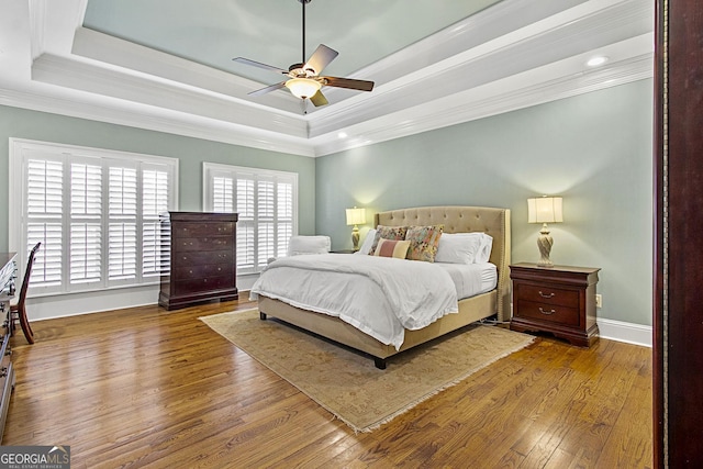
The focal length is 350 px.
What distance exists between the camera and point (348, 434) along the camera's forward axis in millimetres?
1948

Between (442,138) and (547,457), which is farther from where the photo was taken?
(442,138)

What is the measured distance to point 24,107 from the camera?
4082 mm

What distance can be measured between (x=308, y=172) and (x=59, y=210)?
3.88m

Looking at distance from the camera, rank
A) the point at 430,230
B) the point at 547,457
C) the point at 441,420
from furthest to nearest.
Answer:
the point at 430,230 > the point at 441,420 > the point at 547,457

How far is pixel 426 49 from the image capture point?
3.80 metres

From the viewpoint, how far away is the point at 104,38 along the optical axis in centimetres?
371

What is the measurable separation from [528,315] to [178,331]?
368 centimetres

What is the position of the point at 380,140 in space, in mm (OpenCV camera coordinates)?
(469, -1522, 5691)

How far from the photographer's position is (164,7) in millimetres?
3170

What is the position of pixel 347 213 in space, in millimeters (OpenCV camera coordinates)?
(-64, -350, 5918)

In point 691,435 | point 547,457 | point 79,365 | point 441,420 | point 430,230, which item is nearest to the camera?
point 691,435

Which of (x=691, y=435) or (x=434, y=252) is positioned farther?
(x=434, y=252)

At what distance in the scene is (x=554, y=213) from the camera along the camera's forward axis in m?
3.55

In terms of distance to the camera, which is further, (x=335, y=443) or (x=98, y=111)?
(x=98, y=111)

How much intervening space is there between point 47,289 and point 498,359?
502 centimetres

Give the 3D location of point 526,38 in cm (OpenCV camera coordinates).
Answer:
(164, -183, 331)

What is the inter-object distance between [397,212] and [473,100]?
1.85 metres

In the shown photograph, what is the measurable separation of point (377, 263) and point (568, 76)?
2.73 meters

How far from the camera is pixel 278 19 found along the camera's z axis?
335cm

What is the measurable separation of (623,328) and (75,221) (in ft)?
20.3

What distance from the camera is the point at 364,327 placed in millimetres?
2766

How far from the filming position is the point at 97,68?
4008mm
